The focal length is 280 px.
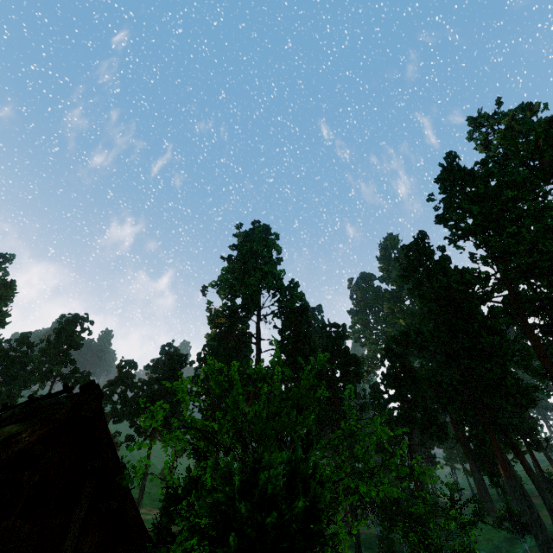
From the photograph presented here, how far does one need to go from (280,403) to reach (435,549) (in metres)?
12.2

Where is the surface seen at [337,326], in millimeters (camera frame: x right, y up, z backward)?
(10692, -8720, -48531)

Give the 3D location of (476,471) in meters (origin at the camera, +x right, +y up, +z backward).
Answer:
(31.15, -30.35, -43.06)

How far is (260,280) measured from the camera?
4631 cm

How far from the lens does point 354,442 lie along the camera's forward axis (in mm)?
63781

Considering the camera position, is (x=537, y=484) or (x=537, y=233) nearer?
(x=537, y=233)

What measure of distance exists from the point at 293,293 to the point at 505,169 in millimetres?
38469

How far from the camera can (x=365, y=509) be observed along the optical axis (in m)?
37.6

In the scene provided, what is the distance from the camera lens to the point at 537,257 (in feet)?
93.9

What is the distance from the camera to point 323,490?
2.59m

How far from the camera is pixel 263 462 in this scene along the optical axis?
8.80 ft

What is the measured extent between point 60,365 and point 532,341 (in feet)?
222

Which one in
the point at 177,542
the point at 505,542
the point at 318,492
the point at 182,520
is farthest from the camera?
the point at 505,542

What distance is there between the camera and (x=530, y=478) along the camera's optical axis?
91.9ft

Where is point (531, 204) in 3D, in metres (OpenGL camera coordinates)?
(31.95, 9.03, -34.59)

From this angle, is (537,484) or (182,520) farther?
(537,484)

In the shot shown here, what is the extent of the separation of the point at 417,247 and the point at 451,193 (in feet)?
28.2

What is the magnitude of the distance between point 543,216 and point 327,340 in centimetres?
3048

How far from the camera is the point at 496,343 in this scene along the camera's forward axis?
2939cm

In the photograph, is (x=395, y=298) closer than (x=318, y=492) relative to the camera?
No

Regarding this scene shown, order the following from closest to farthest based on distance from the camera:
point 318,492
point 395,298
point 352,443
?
point 318,492 → point 352,443 → point 395,298

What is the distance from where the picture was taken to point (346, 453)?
9.61 metres

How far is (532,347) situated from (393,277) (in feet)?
159
